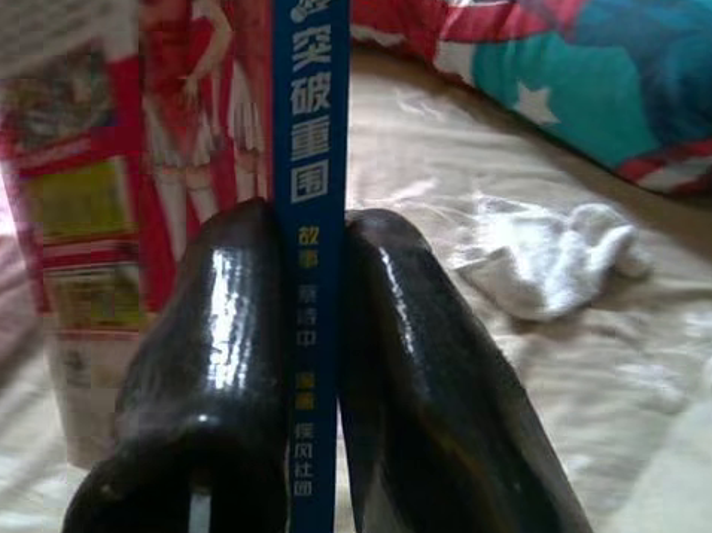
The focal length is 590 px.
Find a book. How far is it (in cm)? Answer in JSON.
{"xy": [160, 29], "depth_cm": 12.9}
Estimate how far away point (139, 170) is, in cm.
14.8
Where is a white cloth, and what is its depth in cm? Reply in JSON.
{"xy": [541, 261], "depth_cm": 57.4}
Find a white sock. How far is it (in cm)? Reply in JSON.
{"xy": [170, 186], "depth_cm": 14.5}
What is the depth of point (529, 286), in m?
0.544
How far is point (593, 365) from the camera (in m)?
0.514
